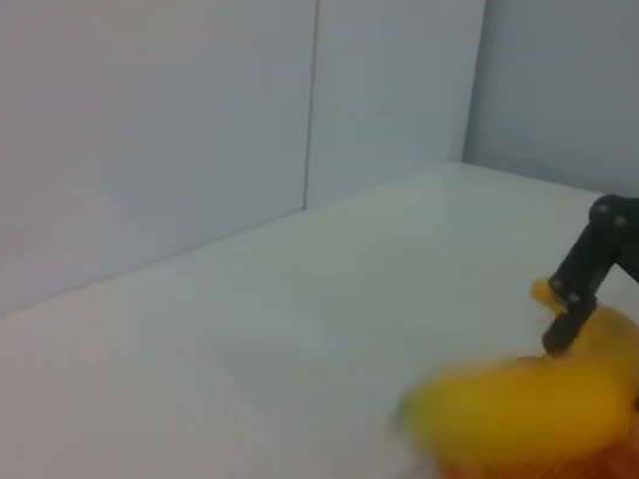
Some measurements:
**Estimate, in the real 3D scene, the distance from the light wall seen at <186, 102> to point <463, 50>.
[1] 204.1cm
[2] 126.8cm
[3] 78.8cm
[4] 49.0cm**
4

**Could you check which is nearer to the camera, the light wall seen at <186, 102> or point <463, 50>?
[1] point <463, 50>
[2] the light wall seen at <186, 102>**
2

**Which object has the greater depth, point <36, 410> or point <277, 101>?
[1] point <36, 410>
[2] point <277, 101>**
2

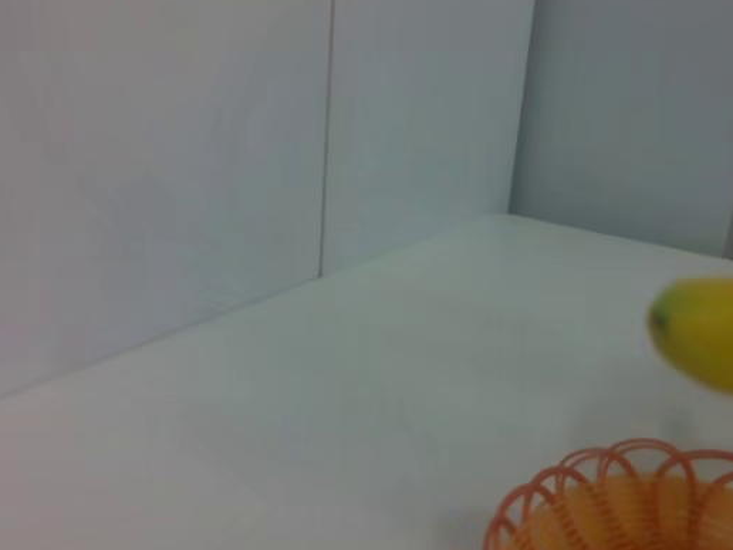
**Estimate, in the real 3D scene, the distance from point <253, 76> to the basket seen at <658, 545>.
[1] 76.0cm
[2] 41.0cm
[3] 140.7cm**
2

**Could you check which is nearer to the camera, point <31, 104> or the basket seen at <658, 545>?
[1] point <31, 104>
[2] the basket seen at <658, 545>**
2

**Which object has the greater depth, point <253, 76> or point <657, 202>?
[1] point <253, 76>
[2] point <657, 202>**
2

